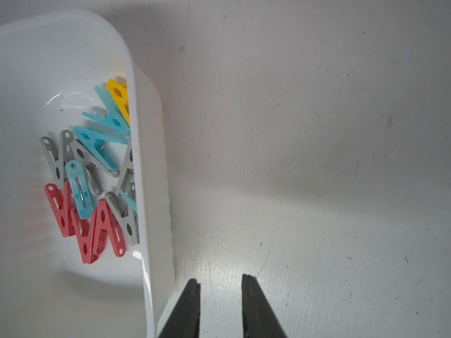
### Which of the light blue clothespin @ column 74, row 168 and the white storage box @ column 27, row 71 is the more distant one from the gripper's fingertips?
the white storage box

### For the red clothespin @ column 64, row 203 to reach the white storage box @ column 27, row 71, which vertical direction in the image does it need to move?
up

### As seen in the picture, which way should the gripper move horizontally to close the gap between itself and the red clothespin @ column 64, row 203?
left

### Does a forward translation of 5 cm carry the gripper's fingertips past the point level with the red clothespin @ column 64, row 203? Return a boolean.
false

